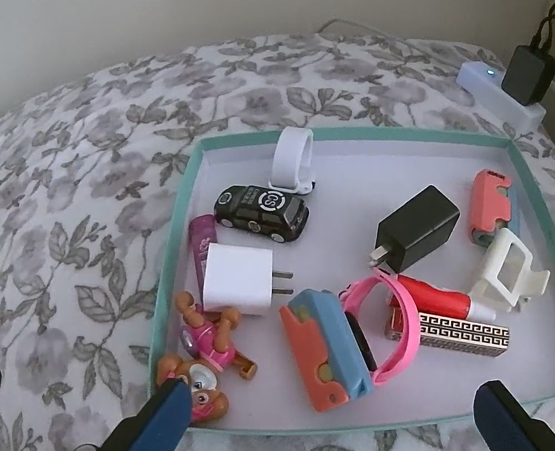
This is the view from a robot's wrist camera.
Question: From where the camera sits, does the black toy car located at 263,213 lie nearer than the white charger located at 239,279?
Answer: no

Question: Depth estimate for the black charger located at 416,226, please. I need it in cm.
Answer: ~20.1 cm

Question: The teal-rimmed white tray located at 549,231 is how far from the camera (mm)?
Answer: ~207 mm

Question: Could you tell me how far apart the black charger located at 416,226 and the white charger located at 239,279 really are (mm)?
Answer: ~114 mm

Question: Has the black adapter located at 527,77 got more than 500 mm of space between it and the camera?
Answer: no

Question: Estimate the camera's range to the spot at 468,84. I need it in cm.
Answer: ~35.0 cm

